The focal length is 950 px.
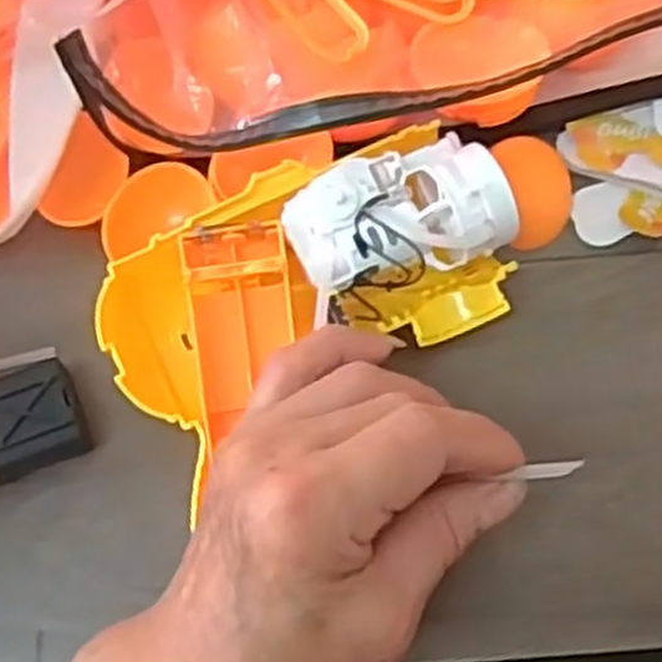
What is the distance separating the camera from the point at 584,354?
329 mm

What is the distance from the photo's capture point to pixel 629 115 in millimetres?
353

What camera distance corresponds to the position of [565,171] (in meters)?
0.349

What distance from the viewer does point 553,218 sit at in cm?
34.6

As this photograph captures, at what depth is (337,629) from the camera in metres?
0.228

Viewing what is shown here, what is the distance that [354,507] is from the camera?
0.224 m

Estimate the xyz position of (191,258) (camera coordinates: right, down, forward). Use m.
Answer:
(-0.045, -0.023, 0.307)

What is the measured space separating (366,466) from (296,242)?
10.4 centimetres

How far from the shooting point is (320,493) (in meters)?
0.221

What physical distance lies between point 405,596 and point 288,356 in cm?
7.8

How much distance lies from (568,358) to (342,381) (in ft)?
0.322

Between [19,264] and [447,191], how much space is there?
15.6 cm

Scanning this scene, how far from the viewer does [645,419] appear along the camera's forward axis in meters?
0.323

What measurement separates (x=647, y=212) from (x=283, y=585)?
199mm

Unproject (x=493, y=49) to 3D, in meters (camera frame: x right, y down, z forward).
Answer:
(0.054, -0.094, 0.319)

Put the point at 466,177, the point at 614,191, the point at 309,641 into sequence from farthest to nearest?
the point at 614,191
the point at 466,177
the point at 309,641

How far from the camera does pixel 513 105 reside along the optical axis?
34.0 centimetres

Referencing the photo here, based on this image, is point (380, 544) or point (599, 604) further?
point (599, 604)

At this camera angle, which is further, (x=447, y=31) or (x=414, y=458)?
(x=447, y=31)

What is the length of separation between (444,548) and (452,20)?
0.182 m

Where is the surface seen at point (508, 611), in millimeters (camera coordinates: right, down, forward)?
(56, 89, 305)

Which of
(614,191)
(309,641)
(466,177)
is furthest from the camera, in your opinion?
(614,191)

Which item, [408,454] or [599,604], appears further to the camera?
[599,604]
